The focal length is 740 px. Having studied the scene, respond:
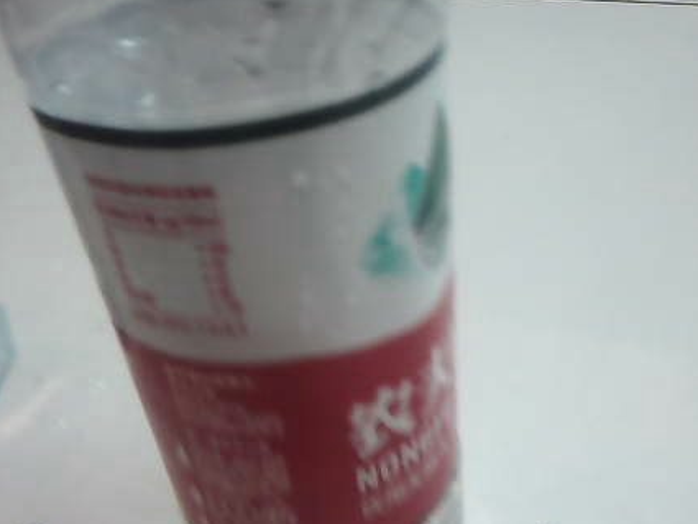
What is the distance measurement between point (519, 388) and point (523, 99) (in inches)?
8.25

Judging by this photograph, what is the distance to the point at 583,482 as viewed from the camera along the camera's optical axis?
0.639 ft

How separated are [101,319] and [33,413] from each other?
4.6 centimetres

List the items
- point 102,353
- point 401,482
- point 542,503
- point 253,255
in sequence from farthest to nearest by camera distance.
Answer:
1. point 102,353
2. point 542,503
3. point 401,482
4. point 253,255

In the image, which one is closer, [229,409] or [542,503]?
[229,409]

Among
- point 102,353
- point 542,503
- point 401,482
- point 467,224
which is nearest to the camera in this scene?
point 401,482

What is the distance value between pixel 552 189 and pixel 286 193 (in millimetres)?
239

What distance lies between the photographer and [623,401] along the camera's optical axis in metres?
0.21

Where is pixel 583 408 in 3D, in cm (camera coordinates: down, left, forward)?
(4.2, -6.8, 21.5)

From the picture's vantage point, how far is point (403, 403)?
125mm

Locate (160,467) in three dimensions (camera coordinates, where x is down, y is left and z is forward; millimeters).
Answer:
(59, 54, 214)

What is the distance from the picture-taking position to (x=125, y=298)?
0.362 ft

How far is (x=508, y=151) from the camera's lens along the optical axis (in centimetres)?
34.5

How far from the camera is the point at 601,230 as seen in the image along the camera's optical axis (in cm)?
28.6

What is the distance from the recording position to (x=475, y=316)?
0.829ft

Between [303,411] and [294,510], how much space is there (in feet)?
0.08

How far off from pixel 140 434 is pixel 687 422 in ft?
0.52

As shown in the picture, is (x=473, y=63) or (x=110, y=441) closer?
(x=110, y=441)

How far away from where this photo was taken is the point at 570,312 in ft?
0.82

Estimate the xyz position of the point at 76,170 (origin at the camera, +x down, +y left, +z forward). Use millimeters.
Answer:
(-12, 36, 99)

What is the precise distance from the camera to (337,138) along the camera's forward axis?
9.5cm

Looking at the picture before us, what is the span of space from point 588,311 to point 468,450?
2.86 inches
